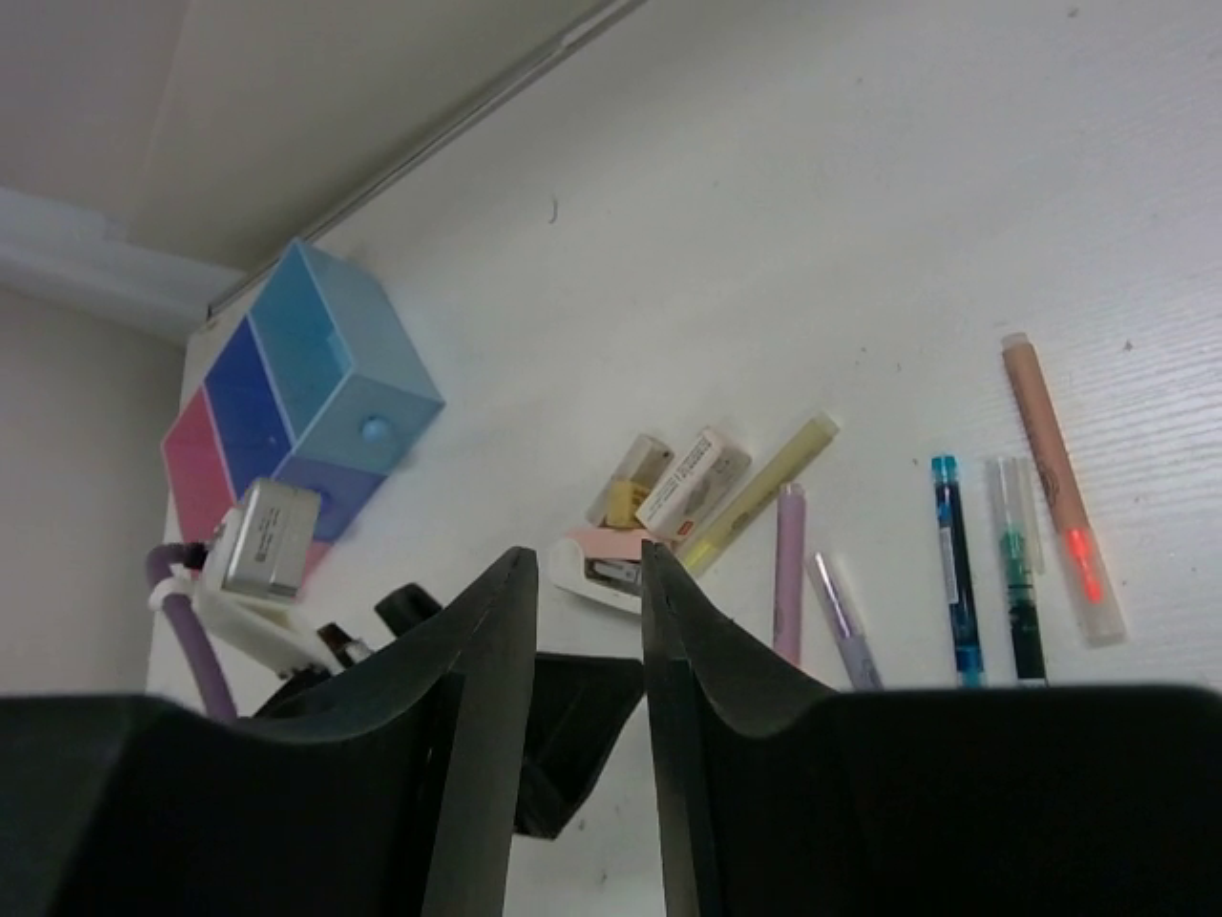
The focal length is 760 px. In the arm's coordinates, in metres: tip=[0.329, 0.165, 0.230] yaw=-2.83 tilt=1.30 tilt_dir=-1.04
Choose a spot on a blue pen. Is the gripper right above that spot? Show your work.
Blue pen: pixel (969, 660)
Spot straight below the gripper: (919, 647)
Error right in the picture ≈ 0.019 m
Error up in the picture ≈ -0.006 m
Picture right, in the arm's axes = (cos(yaw), sin(yaw)) = (cos(-2.83), sin(-2.83)) = (-0.952, -0.307)
Picture up, in the arm's axes = (-sin(yaw), cos(yaw)) = (0.307, -0.952)
Move = error right × picture right + error up × picture up = 0.019 × (-0.952, -0.307) + (-0.006) × (0.307, -0.952) = (-0.020, 0.000) m
Target = tip + move = (0.329, 0.165) + (-0.020, 0.000) = (0.309, 0.165) m
Distance to move = √((-0.020)² + 0.000²) = 0.02000 m
Lined up (within 0.02 m)? 0.02000 ≥ 0.02, so no
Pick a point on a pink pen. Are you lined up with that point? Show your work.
Pink pen: pixel (791, 505)
Spot straight below the gripper: (919, 647)
Error right in the picture ≈ -0.045 m
Error up in the picture ≈ 0.066 m
Picture right, in the arm's axes = (cos(yaw), sin(yaw)) = (cos(-2.83), sin(-2.83)) = (-0.952, -0.307)
Picture up, in the arm's axes = (-sin(yaw), cos(yaw)) = (0.307, -0.952)
Move = error right × picture right + error up × picture up = -0.045 × (-0.952, -0.307) + 0.066 × (0.307, -0.952) = (0.063, -0.049) m
Target = tip + move = (0.329, 0.165) + (0.063, -0.049) = (0.392, 0.116) m
Distance to move = √(0.063² + (-0.049)²) = 0.080 m
Lined up (within 0.02 m)? 0.080 ≥ 0.02, so no
